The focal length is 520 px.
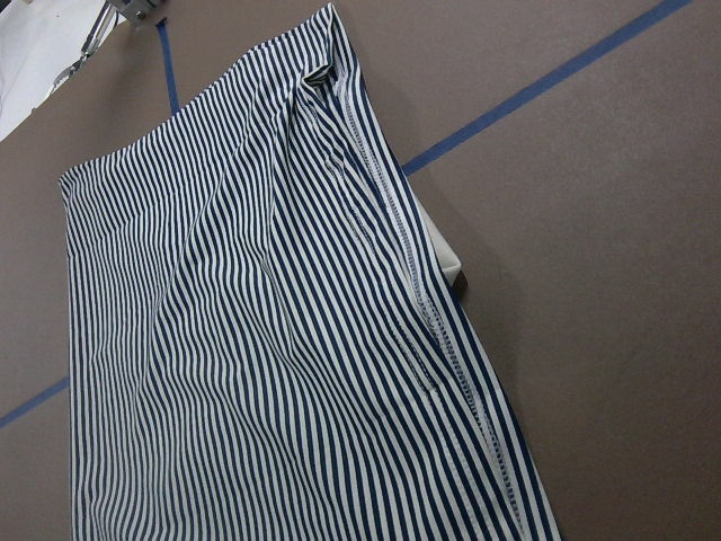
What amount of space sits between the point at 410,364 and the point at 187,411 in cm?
17.4

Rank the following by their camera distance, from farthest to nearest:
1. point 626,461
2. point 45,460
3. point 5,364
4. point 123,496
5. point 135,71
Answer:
point 135,71, point 5,364, point 45,460, point 123,496, point 626,461

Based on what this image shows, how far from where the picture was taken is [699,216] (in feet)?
0.816

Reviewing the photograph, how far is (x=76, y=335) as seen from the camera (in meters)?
0.464

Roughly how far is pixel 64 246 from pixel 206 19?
0.891 ft

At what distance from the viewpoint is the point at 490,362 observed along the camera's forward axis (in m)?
0.277

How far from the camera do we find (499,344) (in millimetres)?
278

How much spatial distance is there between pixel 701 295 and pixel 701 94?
0.351 ft

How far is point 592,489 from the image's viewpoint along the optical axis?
0.236 meters

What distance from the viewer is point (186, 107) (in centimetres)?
48.4

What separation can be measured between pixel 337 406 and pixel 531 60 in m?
0.243

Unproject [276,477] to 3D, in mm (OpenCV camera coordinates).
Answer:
(-51, 126, 314)

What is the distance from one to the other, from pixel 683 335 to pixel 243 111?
1.191 feet

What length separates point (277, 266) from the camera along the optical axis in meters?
0.353

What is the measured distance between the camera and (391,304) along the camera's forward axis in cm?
30.3

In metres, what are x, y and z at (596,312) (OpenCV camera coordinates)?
(0.116, 0.022, 0.258)

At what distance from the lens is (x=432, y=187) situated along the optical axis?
33.0 cm

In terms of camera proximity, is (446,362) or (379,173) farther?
(379,173)

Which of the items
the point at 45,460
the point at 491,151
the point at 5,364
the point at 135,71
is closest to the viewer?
the point at 491,151

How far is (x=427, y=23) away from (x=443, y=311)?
0.729 ft

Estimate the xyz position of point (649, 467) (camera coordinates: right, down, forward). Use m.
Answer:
(0.126, 0.087, 0.227)

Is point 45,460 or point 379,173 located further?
point 45,460

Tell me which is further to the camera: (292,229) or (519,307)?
(292,229)
